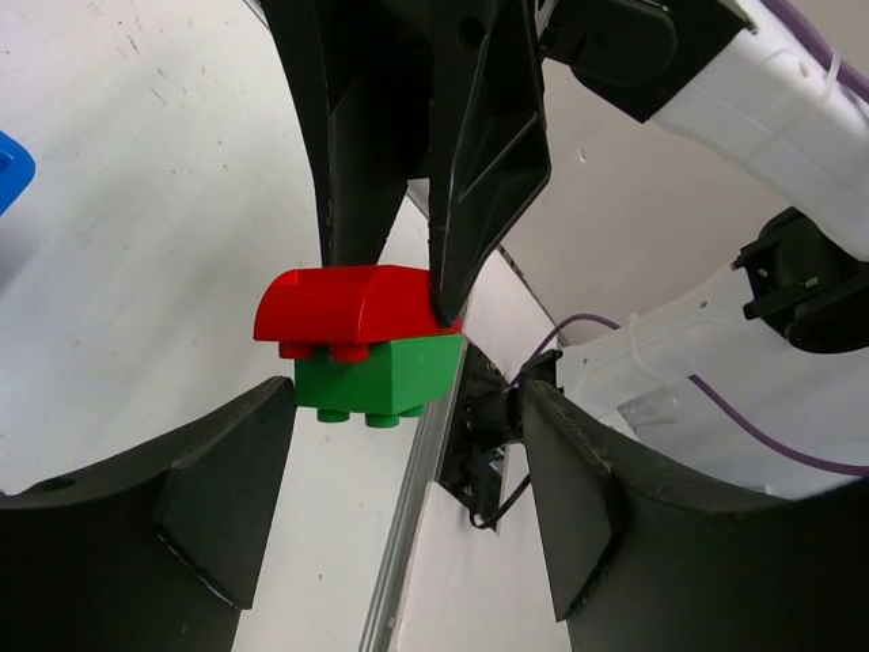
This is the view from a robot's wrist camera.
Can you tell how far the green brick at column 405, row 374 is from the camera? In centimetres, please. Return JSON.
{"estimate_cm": 13.7}
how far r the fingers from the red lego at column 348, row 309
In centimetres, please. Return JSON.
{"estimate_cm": 3.7}
